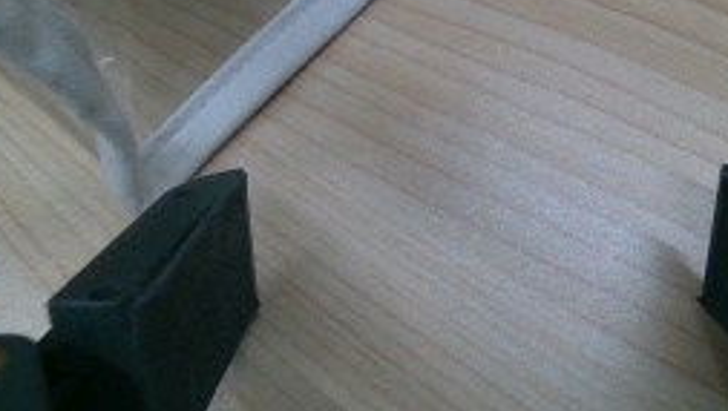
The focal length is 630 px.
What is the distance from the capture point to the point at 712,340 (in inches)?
3.90

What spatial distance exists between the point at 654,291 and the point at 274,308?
0.064 meters

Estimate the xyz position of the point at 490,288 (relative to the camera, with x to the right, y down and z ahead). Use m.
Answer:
(0.022, 0.014, 0.106)

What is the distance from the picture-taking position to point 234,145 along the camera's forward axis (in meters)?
0.122

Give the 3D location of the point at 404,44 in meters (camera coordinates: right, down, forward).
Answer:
(0.009, -0.034, 0.128)

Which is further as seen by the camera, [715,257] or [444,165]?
[444,165]

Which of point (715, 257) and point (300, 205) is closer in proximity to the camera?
point (715, 257)

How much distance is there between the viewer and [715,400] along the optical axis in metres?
0.095

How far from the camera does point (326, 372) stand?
10.3cm

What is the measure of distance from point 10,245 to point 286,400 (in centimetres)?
5.7

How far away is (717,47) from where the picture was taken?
12.2cm

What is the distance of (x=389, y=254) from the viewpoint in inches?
4.33

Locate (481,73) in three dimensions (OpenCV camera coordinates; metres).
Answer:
(0.024, -0.027, 0.124)

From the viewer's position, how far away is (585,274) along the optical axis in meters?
0.106

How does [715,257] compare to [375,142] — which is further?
[375,142]

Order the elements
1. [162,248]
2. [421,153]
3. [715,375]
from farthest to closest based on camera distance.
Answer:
[421,153] → [715,375] → [162,248]

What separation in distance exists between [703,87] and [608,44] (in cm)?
2.1

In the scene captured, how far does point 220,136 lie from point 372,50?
0.116 ft

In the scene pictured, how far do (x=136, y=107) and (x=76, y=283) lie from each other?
6.7 cm

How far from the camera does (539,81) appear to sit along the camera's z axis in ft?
0.400

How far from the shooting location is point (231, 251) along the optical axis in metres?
0.087

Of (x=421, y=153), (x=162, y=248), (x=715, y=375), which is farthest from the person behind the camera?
(x=421, y=153)
